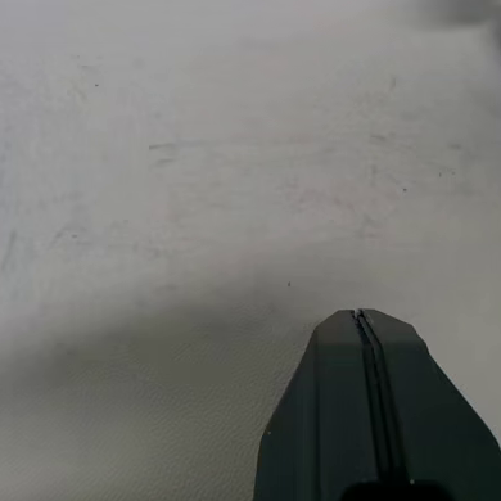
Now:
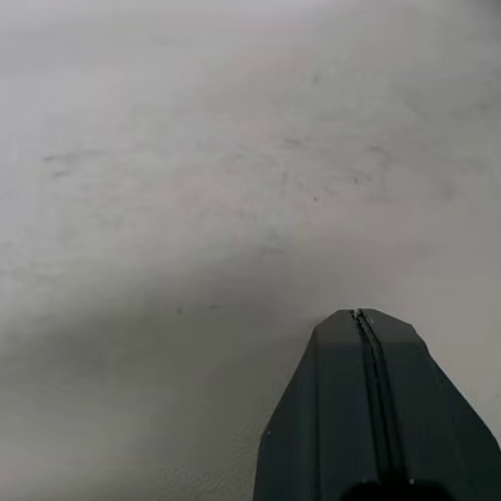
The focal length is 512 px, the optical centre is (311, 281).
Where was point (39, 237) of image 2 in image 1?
[151, 215]
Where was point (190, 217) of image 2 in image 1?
[288, 203]
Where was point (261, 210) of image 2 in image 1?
[353, 198]
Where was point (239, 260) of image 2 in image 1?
[337, 242]
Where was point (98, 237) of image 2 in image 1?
[205, 217]
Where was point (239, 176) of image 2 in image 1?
[330, 167]
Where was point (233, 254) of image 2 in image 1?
[331, 237]
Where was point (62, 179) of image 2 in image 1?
[167, 165]
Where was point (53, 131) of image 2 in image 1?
[155, 123]
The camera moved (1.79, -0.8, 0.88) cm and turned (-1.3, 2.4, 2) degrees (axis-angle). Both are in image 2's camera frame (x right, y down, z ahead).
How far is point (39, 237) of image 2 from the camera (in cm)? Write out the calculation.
Match in image 1: (151, 215)
Lens distortion: small
Corrected for the turn = (151, 215) rotated by (1.3, -2.4, -2) degrees = (124, 208)
Parallax in x = 124 − 39 = 85 px
Pixels from centre = 124 − 311 = -187 px
Depth = (focal length × move right − pixels from centre × move ahead) / parallax = (512 × 1.79 − (-187) × 0.88) / 85 = (916.48 − (-164.56)) / 85 = 1081.04 / 85 = 12.7 cm
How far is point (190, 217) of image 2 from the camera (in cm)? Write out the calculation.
Match in image 1: (288, 203)
Lens distortion: small
Corrected for the turn = (288, 203) rotated by (1.3, -2.4, -2) degrees = (263, 192)
Parallax in x = 263 − 190 = 73 px
Pixels from centre = 263 − 311 = -48 px
Depth = (focal length × move right − pixels from centre × move ahead) / parallax = (512 × 1.79 − (-48) × 0.88) / 73 = (916.48 − (-42.24)) / 73 = 958.72 / 73 = 13.1 cm
